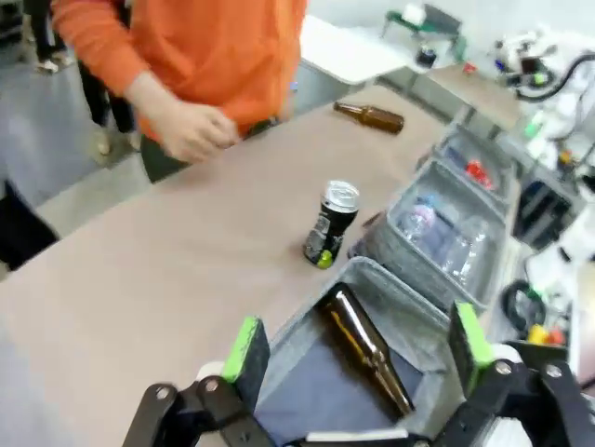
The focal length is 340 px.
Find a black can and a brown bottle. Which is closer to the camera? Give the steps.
Black can: at (339, 205), depth ≈ 42.6 cm
Brown bottle: at (373, 116), depth ≈ 82.6 cm
Compare the depths: 42.6 < 82.6
Closer: black can
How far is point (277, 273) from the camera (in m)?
0.49
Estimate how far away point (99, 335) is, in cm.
35.6
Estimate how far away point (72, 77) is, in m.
2.10
